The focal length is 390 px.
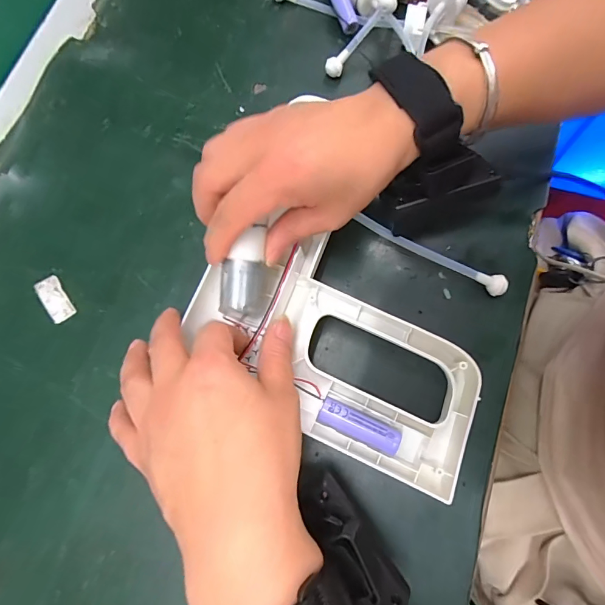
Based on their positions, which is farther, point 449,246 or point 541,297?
point 541,297

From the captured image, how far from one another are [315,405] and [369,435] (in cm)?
3.7

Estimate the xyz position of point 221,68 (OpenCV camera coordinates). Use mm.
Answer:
(-66, -196, 333)

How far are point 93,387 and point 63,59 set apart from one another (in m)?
0.262

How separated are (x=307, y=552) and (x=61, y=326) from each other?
228 mm

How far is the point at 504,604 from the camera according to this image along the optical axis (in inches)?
13.13

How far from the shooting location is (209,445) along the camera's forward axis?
16.9 cm

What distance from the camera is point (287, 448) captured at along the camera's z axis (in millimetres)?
177

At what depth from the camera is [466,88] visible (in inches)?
7.64

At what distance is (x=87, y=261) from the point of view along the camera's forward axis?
30.1 centimetres

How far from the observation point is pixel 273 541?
149 millimetres

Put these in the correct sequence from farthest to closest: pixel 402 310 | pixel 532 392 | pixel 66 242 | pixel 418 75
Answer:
pixel 532 392, pixel 66 242, pixel 402 310, pixel 418 75

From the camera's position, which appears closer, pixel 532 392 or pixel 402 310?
pixel 402 310

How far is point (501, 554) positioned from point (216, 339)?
338 mm

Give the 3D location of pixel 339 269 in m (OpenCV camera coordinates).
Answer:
(0.028, -0.024, 0.279)

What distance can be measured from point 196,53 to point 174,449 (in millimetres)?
321

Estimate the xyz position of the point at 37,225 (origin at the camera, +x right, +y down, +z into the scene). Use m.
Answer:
(-0.195, -0.057, 0.308)

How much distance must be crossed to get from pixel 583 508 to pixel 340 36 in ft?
1.425

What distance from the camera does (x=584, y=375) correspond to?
0.957 feet

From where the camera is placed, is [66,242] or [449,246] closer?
[449,246]

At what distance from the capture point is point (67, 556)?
25.6 cm

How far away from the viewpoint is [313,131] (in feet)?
0.636

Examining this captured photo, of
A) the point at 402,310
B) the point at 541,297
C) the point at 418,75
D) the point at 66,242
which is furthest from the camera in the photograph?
the point at 541,297
